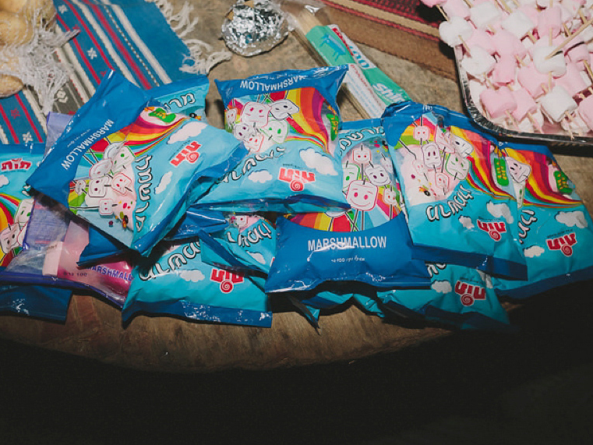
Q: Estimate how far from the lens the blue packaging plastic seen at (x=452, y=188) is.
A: The camera is 56 cm from the blue packaging plastic seen at (x=452, y=188).
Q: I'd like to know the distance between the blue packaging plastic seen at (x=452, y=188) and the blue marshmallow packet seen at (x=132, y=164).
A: They're about 32 cm apart.
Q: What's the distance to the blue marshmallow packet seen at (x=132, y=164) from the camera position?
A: 53 cm.
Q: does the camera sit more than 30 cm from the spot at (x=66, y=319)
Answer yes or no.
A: yes
